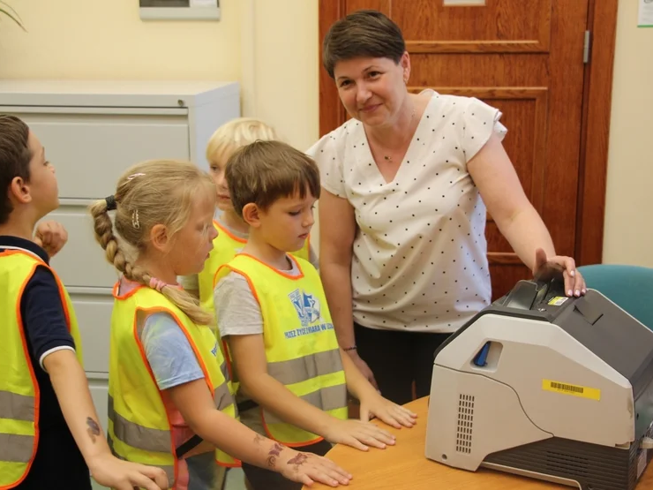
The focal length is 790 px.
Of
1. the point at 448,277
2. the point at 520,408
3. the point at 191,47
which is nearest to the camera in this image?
the point at 520,408

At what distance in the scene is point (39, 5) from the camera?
3.20m

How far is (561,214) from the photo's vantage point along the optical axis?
9.96 ft

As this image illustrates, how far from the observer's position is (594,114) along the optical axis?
116 inches

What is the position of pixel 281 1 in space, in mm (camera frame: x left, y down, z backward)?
(172, -941, -3039)

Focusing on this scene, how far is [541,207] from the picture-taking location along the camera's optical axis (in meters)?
3.05

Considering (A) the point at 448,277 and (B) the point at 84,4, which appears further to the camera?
(B) the point at 84,4

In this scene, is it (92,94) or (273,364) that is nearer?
(273,364)

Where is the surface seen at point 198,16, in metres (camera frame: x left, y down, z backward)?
(0.50, -0.90, -3.09)

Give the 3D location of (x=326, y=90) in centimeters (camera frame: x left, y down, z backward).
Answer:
(0, -60, -306)

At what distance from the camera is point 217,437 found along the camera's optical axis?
147cm

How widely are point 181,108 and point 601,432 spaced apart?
178 cm

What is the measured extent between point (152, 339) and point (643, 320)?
4.81 ft

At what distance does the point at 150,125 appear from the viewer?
8.58ft

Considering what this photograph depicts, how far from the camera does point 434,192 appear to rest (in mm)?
1867

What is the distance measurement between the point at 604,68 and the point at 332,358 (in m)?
1.79

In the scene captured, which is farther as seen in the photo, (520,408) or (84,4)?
(84,4)

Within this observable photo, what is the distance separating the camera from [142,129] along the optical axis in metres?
2.61

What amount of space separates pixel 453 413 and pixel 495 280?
72.0 inches

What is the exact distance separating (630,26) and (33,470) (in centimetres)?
250

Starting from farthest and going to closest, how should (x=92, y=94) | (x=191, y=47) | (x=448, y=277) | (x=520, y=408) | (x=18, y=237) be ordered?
(x=191, y=47), (x=92, y=94), (x=448, y=277), (x=18, y=237), (x=520, y=408)

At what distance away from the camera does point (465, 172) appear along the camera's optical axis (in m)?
1.88

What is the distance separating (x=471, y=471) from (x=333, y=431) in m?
0.30
